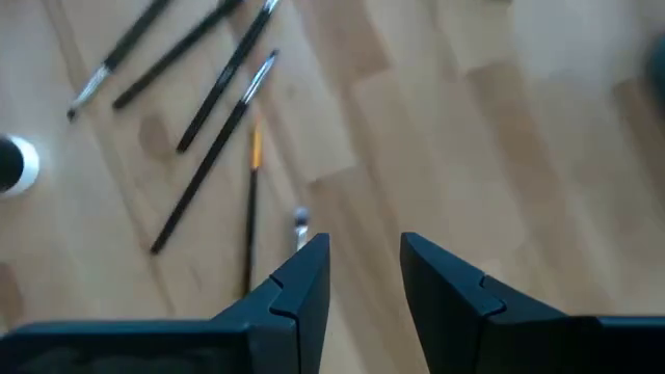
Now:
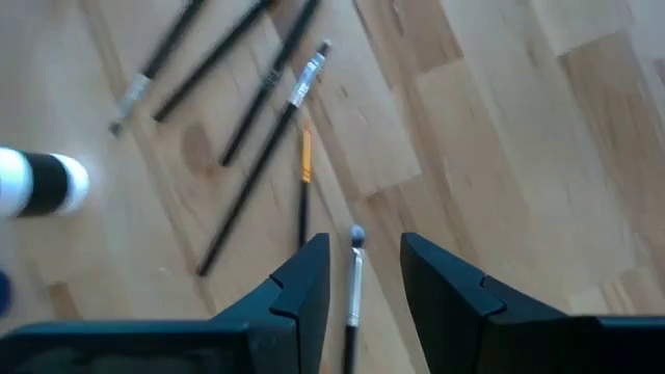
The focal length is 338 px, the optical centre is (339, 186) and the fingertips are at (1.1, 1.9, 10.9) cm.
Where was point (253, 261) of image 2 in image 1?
[205, 239]
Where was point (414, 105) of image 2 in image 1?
[351, 107]
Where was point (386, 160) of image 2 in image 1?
[326, 152]
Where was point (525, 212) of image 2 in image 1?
[441, 199]
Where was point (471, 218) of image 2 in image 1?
[398, 203]
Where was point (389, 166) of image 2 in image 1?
[329, 158]
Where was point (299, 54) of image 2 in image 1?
[252, 58]
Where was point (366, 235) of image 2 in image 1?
[309, 216]
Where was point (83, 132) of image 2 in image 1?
[40, 119]
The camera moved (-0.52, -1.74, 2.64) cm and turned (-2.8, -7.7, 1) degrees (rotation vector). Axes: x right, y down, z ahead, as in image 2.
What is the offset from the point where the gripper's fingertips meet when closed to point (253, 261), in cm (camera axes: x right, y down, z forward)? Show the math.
In image 1: (205, 239)
Lens distortion: small
Without the rotation = (205, 239) rotated by (2.8, 7.7, -1) degrees = (257, 222)
Disparity in y = 222 − 261 = -39 px
Pixels from centre = 222 − 186 = 36 px
Depth = (focal length × move down − pixels from centre × move ahead) ÷ disparity = (338 × (-1.74) − 36 × 2.64) ÷ (-39) = (-588.12 − 95.04) ÷ (-39) = -683.16 ÷ (-39) = 17.5 cm
Right of the camera = (x − centre x) × depth ÷ focal length = (253 − 339) × 17.5 ÷ 338 = -4.5 cm
Down from the camera = (y − centre y) × depth ÷ focal length = (261 − 186) × 17.5 ÷ 338 = 3.9 cm
From the fingertips = (right, down, depth) − fingertips = (-4.5, 3.9, 17.5) − (1.1, 1.9, 10.9) = (-5.6, 2.0, 6.6) cm
Is that point where the fingertips would close? no
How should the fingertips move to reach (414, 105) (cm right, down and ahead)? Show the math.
In image 1: (351, 107)
Lens distortion: small
Without the rotation = (351, 107) rotated by (2.8, 7.7, -1) degrees = (396, 88)
Disparity in x = 396 − 414 = -18 px
Pixels from centre = 396 − 339 = 57 px
Depth = (focal length × move right − pixels from centre × move ahead) ÷ disparity = (338 × (-0.52) − 57 × 2.64) ÷ (-18) = (-175.76 − 150.48) ÷ (-18) = -326.24 ÷ (-18) = 18.1 cm
Right of the camera = (x − centre x) × depth ÷ focal length = (414 − 339) × 18.1 ÷ 338 = 4.0 cm
Down from the camera = (y − centre y) × depth ÷ focal length = (105 − 186) × 18.1 ÷ 338 = -4.3 cm
From the fingertips = (right, down, depth) − fingertips = (4.0, -4.3, 18.1) − (1.1, 1.9, 10.9) = (2.9, -6.2, 7.2) cm
Is that point where the fingertips would close? no
